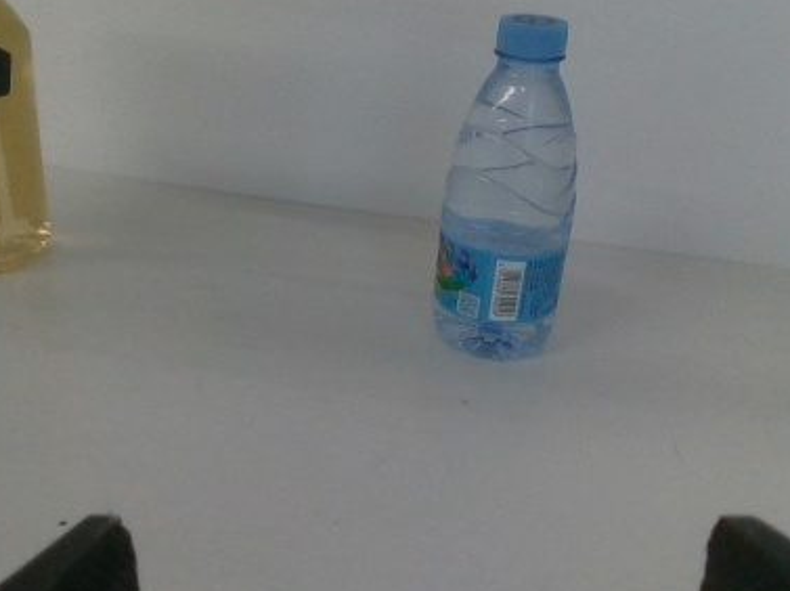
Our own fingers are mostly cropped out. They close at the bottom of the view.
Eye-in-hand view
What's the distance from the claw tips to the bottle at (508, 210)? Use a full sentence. Measured at the fingertips, my distance to the bottle at (508, 210) is 0.352m.
